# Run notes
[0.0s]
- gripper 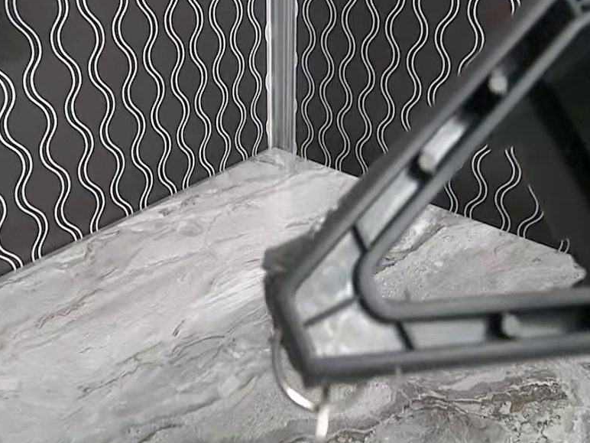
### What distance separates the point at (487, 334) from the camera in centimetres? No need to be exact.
8 cm

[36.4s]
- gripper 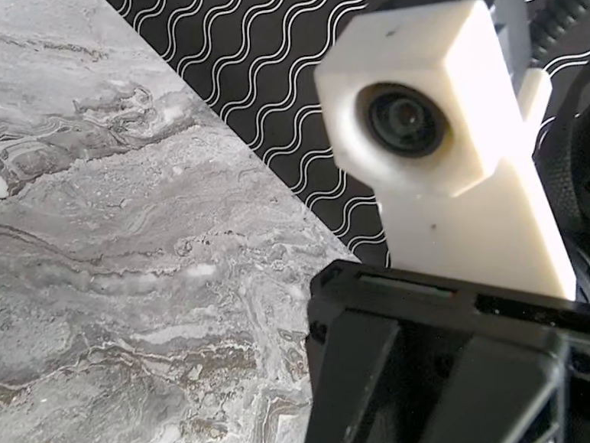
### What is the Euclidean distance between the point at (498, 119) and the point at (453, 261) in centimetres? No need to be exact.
5 cm

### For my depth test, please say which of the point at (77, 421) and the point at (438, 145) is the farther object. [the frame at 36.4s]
The point at (77, 421)

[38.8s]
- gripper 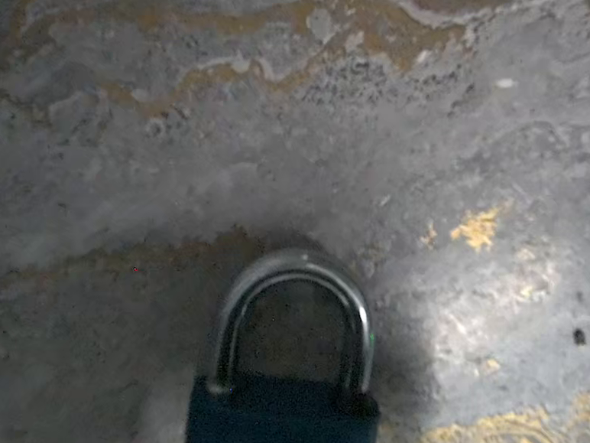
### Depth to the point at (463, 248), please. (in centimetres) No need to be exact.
11 cm

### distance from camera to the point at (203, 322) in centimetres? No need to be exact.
11 cm

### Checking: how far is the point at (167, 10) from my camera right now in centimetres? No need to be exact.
10 cm

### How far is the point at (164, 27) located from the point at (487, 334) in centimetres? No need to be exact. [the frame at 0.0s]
72 cm

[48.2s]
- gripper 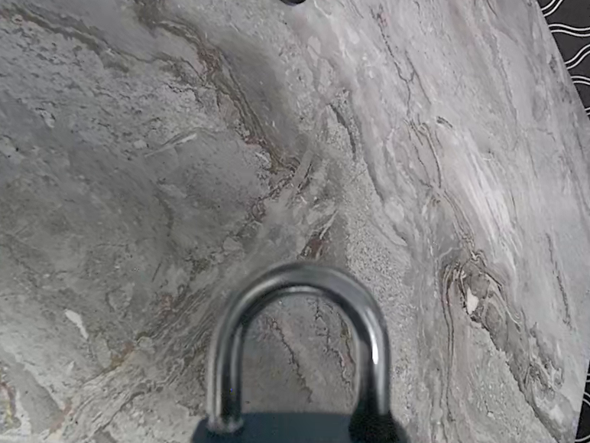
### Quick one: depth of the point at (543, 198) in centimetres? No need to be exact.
54 cm

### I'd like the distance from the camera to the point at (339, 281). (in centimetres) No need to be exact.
9 cm

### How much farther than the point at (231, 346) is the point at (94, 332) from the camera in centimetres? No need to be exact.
14 cm

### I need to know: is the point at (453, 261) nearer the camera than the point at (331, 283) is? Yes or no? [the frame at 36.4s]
Yes

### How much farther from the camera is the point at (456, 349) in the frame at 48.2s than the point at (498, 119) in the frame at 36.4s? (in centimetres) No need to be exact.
33 cm

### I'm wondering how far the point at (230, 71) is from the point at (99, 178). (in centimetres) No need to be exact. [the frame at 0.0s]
27 cm

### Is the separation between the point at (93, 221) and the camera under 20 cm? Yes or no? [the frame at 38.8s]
Yes

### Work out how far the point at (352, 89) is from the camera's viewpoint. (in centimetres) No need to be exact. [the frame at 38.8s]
10 cm

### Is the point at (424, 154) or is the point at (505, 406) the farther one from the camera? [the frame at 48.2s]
The point at (505, 406)

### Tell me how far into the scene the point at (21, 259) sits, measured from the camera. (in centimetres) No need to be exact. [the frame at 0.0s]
65 cm

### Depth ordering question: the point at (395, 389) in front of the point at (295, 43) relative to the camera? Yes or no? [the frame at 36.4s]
Yes

